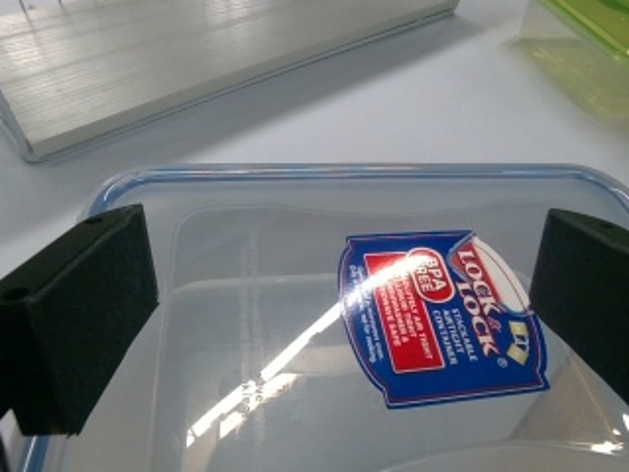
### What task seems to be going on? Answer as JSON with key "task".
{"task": "the gripper seems to be reaching for a plastic food container"}

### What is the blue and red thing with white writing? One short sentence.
It is a Lock & Lock product label.

### Which is at less depth: the spot at (236, 351) or the spot at (177, 26)?
spot at (236, 351)

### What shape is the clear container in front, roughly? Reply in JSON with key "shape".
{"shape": "rounded rectangle"}

